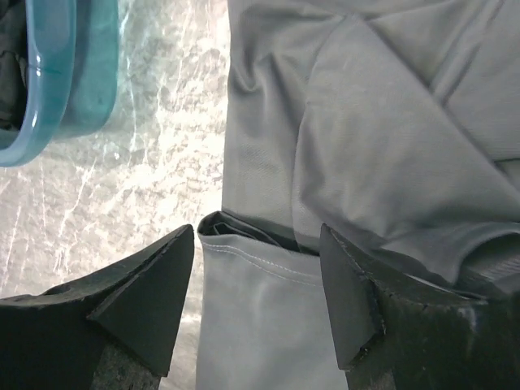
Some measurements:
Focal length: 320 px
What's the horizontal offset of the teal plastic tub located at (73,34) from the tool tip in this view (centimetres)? 13.2 cm to the left.
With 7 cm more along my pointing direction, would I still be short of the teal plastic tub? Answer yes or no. Yes.
